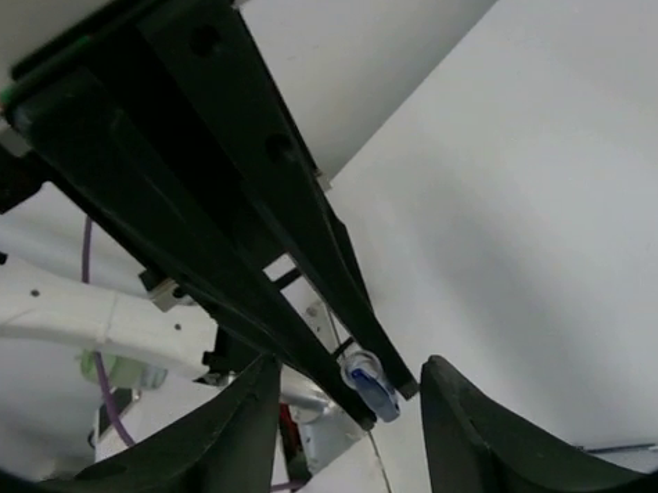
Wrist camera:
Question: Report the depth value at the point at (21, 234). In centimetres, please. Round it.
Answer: 83 centimetres

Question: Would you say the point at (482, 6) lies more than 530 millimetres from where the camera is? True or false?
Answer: True

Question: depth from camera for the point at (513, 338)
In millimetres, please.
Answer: 477 millimetres

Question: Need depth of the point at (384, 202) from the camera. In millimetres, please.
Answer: 691 millimetres

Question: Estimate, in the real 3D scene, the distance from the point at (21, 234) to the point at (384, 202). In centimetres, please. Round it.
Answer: 54 centimetres

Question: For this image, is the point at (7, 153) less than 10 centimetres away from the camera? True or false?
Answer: False

